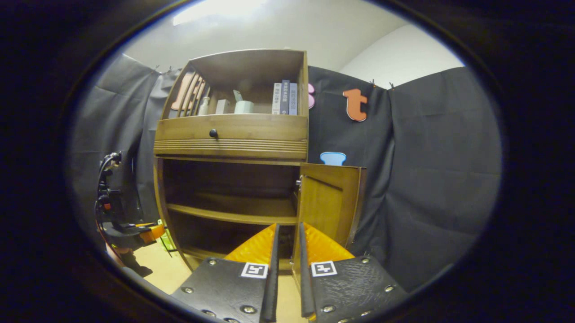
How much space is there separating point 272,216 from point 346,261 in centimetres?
43.3

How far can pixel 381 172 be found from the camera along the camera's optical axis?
2.383 ft

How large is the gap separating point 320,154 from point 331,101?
401mm

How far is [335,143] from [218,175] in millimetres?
652

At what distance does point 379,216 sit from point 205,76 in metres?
1.361

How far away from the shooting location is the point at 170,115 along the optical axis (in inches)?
22.58

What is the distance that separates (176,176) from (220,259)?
604 millimetres

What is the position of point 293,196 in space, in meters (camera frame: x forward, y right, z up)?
(0.611, 0.022, -0.154)

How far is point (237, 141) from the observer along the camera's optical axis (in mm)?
374

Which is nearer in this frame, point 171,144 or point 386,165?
point 171,144

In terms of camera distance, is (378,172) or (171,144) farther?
(378,172)

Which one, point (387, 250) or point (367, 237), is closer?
point (387, 250)

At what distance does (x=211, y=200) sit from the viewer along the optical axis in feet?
1.770

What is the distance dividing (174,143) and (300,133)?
0.401 m

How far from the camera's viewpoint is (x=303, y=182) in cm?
37.1

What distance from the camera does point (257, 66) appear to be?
0.526 m

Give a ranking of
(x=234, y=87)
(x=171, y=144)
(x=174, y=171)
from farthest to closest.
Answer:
(x=234, y=87)
(x=174, y=171)
(x=171, y=144)

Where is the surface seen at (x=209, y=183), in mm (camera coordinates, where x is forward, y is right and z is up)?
(651, -402, -108)

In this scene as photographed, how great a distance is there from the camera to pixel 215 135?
1.164 feet

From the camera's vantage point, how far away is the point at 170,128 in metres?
0.345

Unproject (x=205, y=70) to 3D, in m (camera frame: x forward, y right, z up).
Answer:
(0.489, -0.425, 0.546)

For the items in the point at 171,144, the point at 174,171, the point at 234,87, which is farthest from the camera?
the point at 234,87

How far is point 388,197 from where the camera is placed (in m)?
0.680
